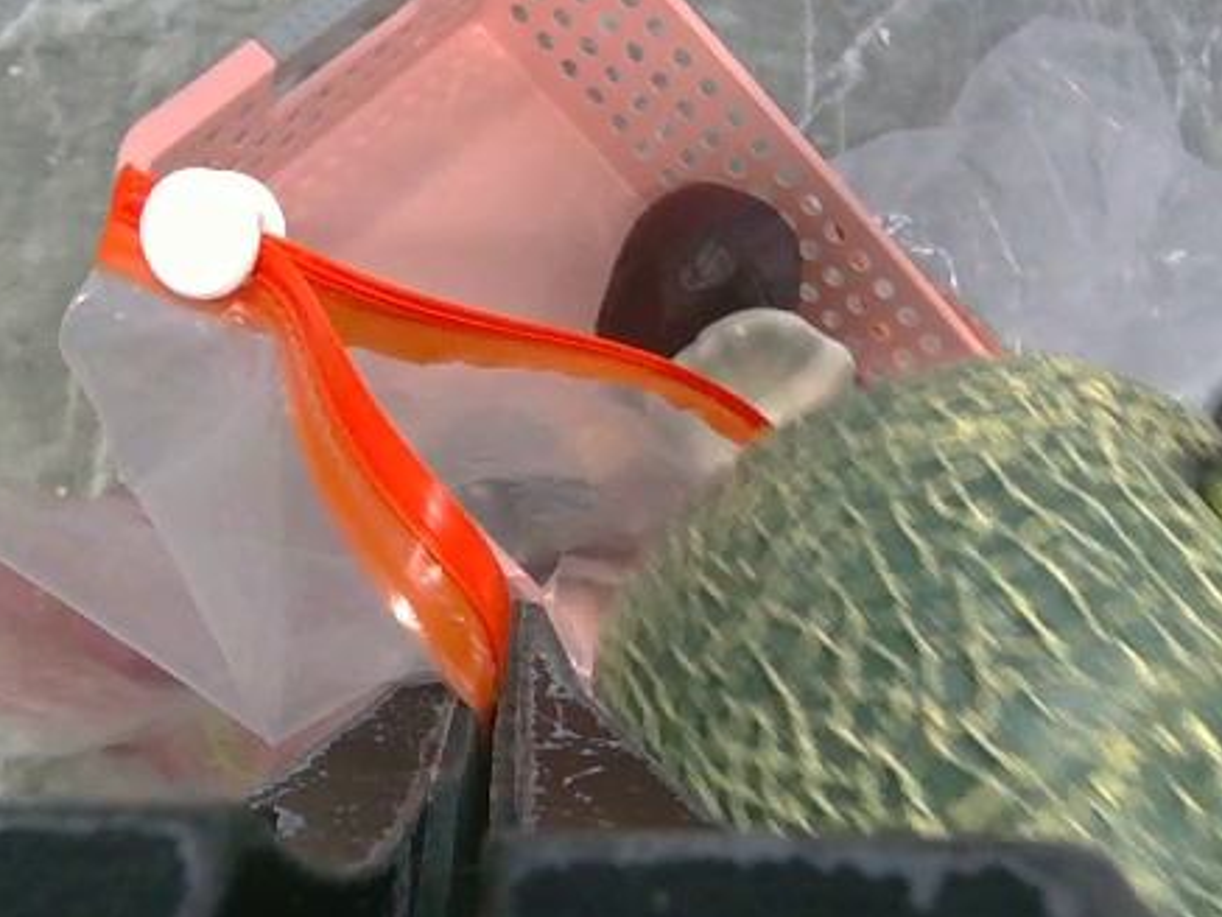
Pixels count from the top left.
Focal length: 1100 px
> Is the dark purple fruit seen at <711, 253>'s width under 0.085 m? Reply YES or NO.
YES
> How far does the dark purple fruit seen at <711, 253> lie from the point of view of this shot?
Roughly 0.40 m
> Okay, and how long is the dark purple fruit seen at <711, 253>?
Roughly 0.08 m
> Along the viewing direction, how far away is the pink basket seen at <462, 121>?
Roughly 0.44 m
